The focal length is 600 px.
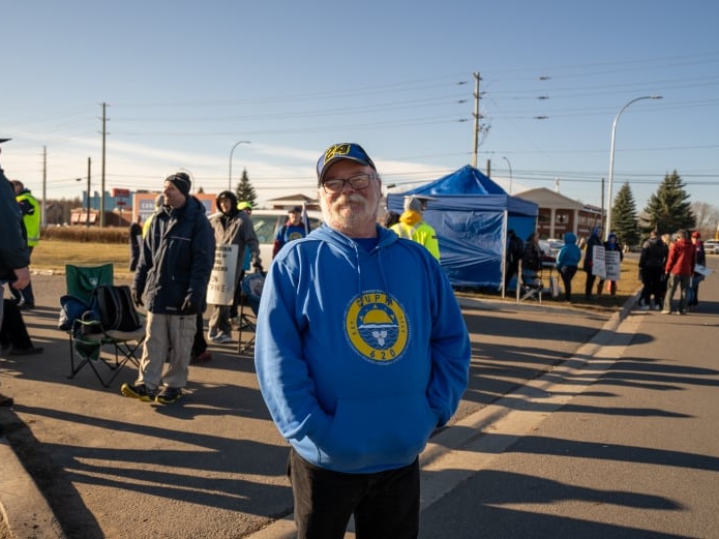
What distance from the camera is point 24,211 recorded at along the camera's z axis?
9.55 metres

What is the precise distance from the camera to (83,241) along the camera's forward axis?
48.6 m

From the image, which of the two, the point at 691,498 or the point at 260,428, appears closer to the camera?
the point at 691,498

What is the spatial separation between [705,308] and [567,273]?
3744 millimetres

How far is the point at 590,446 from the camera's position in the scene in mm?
5028

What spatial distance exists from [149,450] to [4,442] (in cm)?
98

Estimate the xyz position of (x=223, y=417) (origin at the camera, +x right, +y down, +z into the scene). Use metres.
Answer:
(-1.19, 1.30, 5.29)

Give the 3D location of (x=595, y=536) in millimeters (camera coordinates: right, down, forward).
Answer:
(1361, 1540, 3490)

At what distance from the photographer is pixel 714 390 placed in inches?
280

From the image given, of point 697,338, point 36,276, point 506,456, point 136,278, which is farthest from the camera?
point 36,276

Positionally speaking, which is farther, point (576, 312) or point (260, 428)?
point (576, 312)

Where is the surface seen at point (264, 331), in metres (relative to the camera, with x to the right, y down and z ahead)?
(-0.34, 0.22, 2.16)

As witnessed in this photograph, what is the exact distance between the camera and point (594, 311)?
45.0 feet

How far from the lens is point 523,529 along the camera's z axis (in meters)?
3.55

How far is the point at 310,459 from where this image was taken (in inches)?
85.2

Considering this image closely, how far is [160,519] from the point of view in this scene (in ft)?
11.1

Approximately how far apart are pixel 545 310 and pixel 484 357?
18.1ft

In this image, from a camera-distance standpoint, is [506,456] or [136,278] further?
[136,278]

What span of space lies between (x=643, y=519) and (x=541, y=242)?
5197 cm

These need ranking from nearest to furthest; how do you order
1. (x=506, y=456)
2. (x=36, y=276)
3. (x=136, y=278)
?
(x=506, y=456) < (x=136, y=278) < (x=36, y=276)

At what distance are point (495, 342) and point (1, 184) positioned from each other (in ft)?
23.5

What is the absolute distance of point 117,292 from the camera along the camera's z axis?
6.23m

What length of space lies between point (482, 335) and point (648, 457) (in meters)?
5.24
